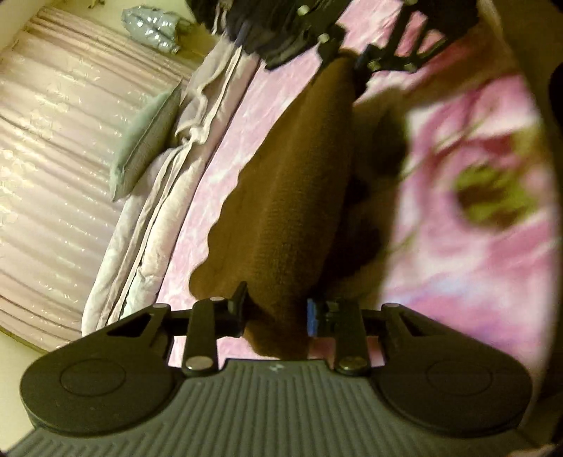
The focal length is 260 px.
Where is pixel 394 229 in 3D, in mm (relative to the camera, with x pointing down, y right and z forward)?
(0, 79, 168)

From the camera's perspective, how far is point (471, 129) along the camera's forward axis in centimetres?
13.6

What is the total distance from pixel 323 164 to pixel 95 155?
2.054m

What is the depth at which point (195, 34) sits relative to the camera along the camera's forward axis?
1.795 meters

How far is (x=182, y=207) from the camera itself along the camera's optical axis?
71.2 centimetres

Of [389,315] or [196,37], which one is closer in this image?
[389,315]

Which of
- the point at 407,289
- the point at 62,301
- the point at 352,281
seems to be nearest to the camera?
the point at 407,289

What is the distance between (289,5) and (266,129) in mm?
338

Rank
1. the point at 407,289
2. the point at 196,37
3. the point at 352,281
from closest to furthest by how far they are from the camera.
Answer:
the point at 407,289 < the point at 352,281 < the point at 196,37

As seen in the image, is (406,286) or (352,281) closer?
(406,286)

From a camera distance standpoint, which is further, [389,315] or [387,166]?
[387,166]

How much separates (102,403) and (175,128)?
3.044 ft

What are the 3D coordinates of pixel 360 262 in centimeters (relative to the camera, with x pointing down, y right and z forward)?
(2.4, 5.8, 18.0)

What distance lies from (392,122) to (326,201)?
0.132m

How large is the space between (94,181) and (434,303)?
6.755ft

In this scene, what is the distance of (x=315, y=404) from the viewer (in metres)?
0.049

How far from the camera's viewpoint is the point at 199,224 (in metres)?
0.588

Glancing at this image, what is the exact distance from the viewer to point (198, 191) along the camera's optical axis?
0.730 m

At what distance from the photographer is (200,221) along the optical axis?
58.8cm

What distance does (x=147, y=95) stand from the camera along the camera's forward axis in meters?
1.806

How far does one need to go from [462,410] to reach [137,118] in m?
0.966

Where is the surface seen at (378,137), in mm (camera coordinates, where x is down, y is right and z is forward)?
(-82, 89, 213)

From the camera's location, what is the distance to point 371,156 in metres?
0.212
